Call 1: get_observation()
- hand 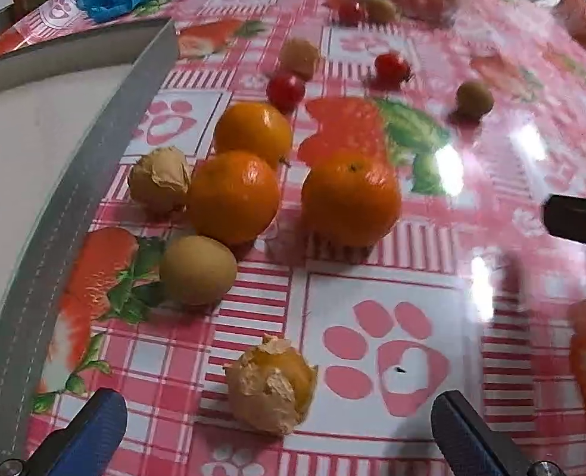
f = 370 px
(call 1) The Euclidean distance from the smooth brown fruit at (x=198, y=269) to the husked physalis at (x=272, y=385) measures 5 centimetres.
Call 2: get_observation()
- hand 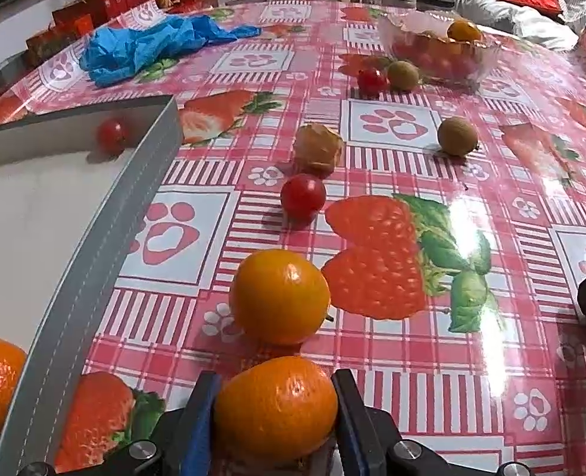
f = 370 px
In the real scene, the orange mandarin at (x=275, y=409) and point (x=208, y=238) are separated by 11 centimetres, point to point.
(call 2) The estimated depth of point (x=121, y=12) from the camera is 160 centimetres.
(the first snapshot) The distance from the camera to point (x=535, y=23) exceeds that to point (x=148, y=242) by 25 centimetres.
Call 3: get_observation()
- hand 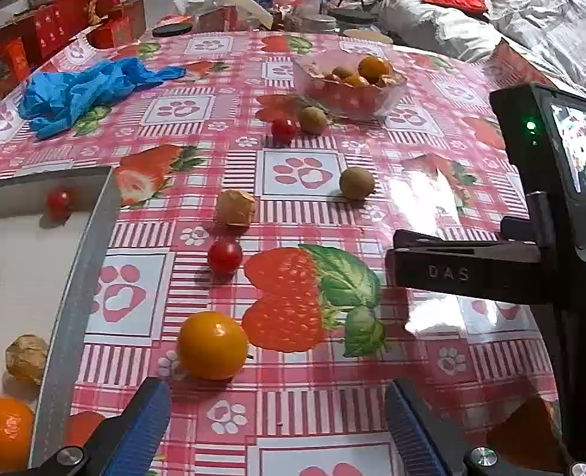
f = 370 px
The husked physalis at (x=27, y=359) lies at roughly 15 centimetres from the camera.
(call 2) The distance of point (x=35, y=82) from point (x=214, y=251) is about 35 centimetres.
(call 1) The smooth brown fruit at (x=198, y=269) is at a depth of 12 centimetres.
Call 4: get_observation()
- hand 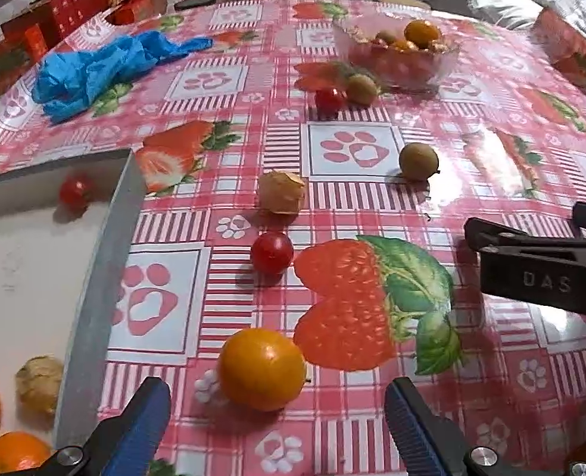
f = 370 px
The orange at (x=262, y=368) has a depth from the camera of 13 centimetres.
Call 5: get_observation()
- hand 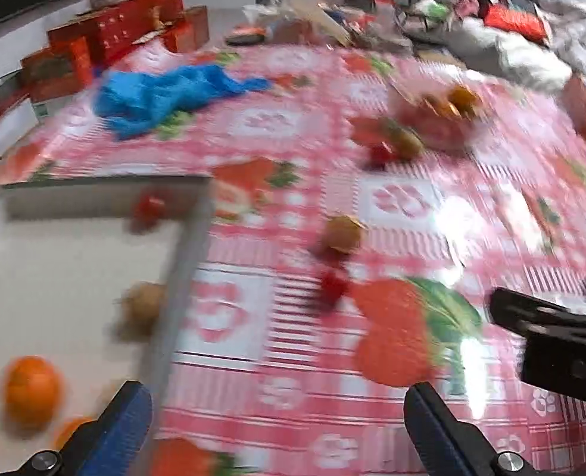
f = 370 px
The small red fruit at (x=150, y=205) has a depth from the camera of 25 centimetres.
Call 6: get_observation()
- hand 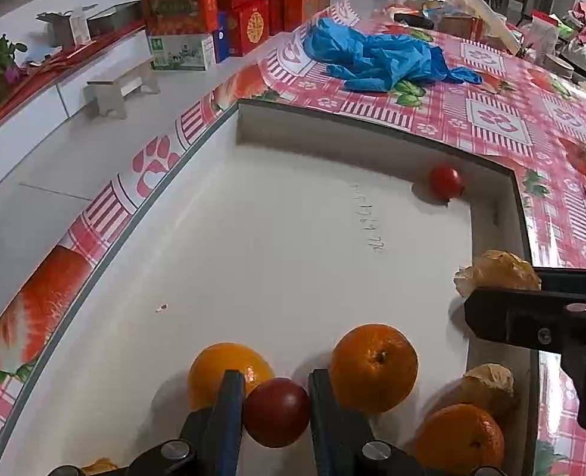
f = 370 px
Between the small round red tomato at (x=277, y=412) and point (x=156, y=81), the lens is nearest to the small round red tomato at (x=277, y=412).
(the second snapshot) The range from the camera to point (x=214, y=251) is 17 centimetres.
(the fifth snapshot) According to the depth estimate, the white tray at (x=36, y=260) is 23 centimetres from the camera.
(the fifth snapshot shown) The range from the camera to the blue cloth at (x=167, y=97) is 38 centimetres.
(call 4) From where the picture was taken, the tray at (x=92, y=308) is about 15 centimetres away.
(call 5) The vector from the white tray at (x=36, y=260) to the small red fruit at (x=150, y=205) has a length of 10 centimetres.
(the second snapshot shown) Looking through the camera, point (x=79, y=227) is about 18 centimetres away.
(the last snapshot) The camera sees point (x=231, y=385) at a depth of 10 centimetres.
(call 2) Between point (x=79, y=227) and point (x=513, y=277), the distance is 23 centimetres.
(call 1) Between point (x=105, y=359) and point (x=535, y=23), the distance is 65 centimetres.
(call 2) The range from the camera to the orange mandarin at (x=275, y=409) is 9 centimetres.
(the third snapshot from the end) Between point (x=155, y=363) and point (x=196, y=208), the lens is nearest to point (x=155, y=363).
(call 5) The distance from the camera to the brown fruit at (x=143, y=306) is 18 centimetres.
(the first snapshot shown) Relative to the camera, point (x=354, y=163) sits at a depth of 13 centimetres.
